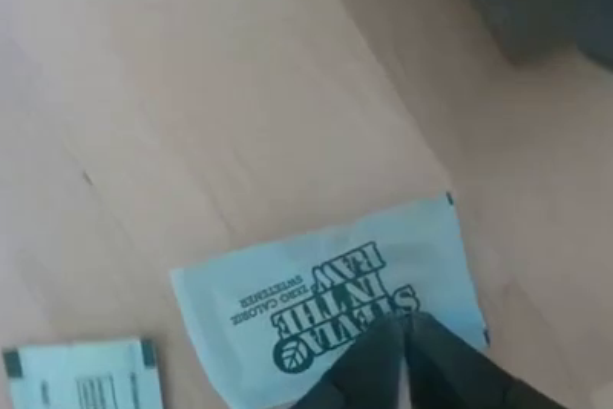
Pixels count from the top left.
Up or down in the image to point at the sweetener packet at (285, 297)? up
